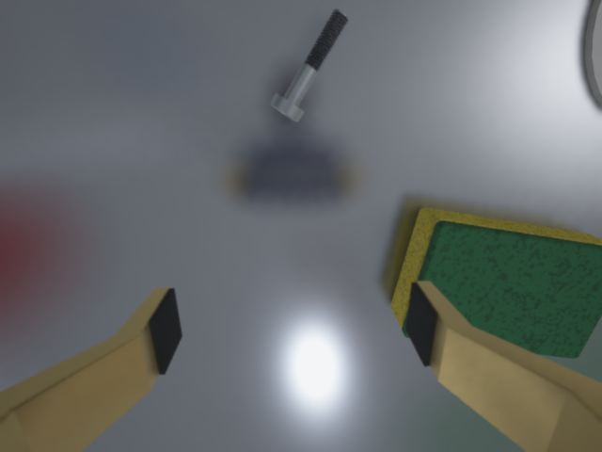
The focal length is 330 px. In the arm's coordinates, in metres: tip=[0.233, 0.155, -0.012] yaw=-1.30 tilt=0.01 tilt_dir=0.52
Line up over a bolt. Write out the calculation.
Bolt: pixel (310, 67)
Going straight down, the gripper lands at: (293, 226)
Offset right in the image ≈ 0.009 m
Offset up in the image ≈ 0.077 m
Image right, in the arm's axes = (cos(yaw), sin(yaw)) = (cos(-1.30), sin(-1.30)) = (0.267, -0.964)
Image up, in the arm's axes = (-sin(yaw), cos(yaw)) = (0.964, 0.267)
Move = offset right × image right + offset up × image up = 0.009 × (0.267, -0.964) + 0.077 × (0.964, 0.267) = (0.077, 0.012) m
New position = tip + move = (0.233, 0.155) + (0.077, 0.012) = (0.310, 0.167) m
Length of the move = √(0.077² + 0.012²) = 0.078 m
Lined up before moving (within 0.02 m)? 0.078 ≥ 0.02, so no
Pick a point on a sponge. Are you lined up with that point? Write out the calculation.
Sponge: pixel (508, 279)
Going straight down, the gripper lands at: (293, 226)
Offset right in the image ≈ 0.105 m
Offset up in the image ≈ -0.021 m
Image right, in the arm's axes = (cos(yaw), sin(yaw)) = (cos(-1.30), sin(-1.30)) = (0.267, -0.964)
Image up, in the arm's axes = (-sin(yaw), cos(yaw)) = (0.964, 0.267)
Move = offset right × image right + offset up × image up = 0.105 × (0.267, -0.964) + (-0.021) × (0.964, 0.267) = (0.008, -0.107) m
New position = tip + move = (0.233, 0.155) + (0.008, -0.107) = (0.241, 0.048) m
Length of the move = √(0.008² + (-0.107)²) = 0.107 m
Lined up (within 0.02 m)? 0.107 ≥ 0.02, so no
